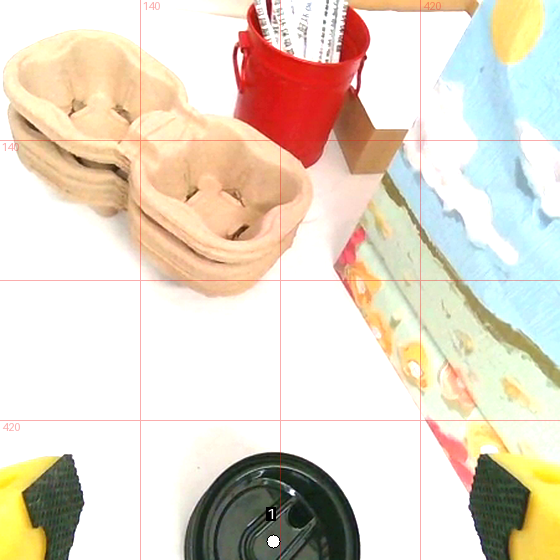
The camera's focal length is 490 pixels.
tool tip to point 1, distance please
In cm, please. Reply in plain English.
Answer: It's 19.5 cm.
